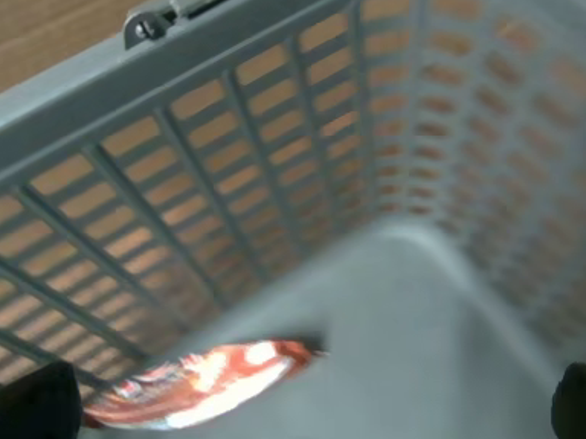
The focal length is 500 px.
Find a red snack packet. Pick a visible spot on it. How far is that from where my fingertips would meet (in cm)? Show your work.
Where the fingertips would meet: at (310, 391), depth ≈ 9.5 cm
Red snack packet: at (183, 392), depth ≈ 36.1 cm
Forward = object depth − fingertip depth = 36.1 − 9.5 = 26.6 cm
Right of the fingertips ≈ -9.5 cm
Down from the fingertips ≈ 9.5 cm
Straight-line distance = √(forward² + right² + down²) = √(26.6² + (-9.5)² + 9.5²) = 29.8 cm
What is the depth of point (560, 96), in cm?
23.4
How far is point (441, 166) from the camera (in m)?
0.348
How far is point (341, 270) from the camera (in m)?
0.405
